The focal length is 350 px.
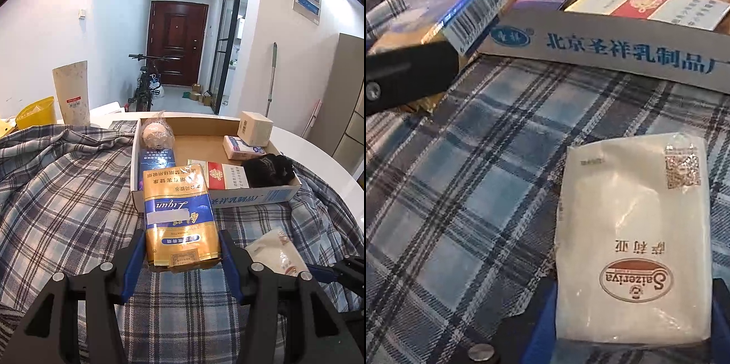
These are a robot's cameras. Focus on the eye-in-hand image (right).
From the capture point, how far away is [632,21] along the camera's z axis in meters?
0.15

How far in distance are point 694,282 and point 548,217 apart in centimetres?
7.0

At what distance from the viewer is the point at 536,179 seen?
0.16m

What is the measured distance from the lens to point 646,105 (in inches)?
6.70

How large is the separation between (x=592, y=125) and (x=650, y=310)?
0.10 meters

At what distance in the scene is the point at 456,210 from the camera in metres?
0.17

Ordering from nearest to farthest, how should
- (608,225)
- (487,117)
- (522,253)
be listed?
(608,225)
(522,253)
(487,117)

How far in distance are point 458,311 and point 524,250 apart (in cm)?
3.9

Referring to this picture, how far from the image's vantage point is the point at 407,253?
0.523ft

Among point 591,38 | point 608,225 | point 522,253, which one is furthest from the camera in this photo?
point 591,38

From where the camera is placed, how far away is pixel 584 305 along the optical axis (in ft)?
0.35

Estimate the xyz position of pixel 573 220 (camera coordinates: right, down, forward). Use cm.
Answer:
(0.9, 1.4, 12.3)

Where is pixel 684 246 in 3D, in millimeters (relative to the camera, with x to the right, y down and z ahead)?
(43, 21, 104)

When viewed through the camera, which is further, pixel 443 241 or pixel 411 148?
pixel 411 148

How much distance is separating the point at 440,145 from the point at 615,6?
0.13 meters

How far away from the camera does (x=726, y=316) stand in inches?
3.35

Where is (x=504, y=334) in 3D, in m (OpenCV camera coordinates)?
(-0.013, 0.040, 0.087)

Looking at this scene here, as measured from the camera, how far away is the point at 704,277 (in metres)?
0.10

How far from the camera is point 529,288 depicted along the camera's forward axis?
134mm

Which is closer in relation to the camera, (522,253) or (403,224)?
(522,253)

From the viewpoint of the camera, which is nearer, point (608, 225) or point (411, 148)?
point (608, 225)

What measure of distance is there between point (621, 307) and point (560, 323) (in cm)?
2.1

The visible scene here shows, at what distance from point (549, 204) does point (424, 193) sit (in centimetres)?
7.0
